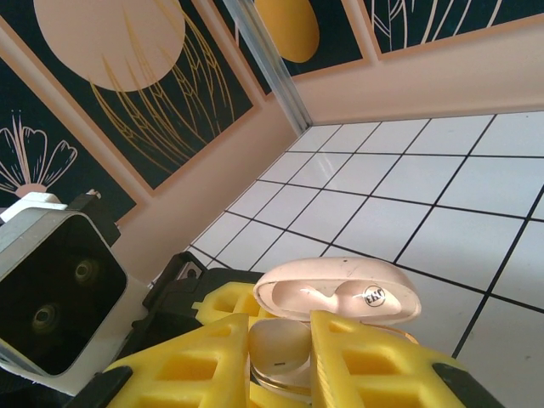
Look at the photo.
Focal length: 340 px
Which is the more faraway one, pixel x=388, y=140 or pixel x=326, y=139?
pixel x=326, y=139
Of pixel x=233, y=174 and pixel x=288, y=14, is the latter farther from the camera?
no
Please compute the straight-line distance between pixel x=288, y=14 and pixel x=388, y=140. In centimetres, please.
34
Estimate the distance from the camera to pixel x=93, y=115. In centimetres, please.
61
From this vantage point, how far off is pixel x=507, y=383 (centimetres)?
25
Depth reading at pixel x=480, y=76 (centimetres)?
52
